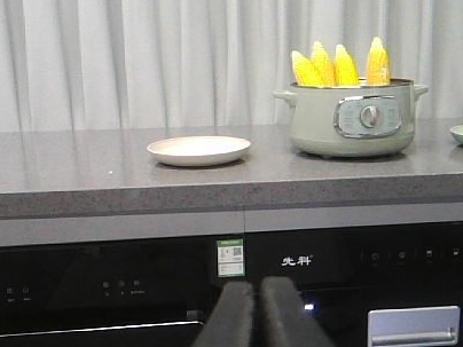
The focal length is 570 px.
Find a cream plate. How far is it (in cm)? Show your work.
Position in the image: (218, 152)
Opposite edges: (149, 151), (244, 151)
Size in pixels = 244 - 149 = 95 px
True size ≈ 17.0 cm
Depth = focal length × true size / size in pixels = 570 × 17.0 / 95 = 102.0 cm
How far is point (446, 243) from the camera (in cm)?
95.9
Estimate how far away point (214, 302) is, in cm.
94.4
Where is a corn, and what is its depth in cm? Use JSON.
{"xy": [378, 64], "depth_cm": 111.8}
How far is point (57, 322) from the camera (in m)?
0.918
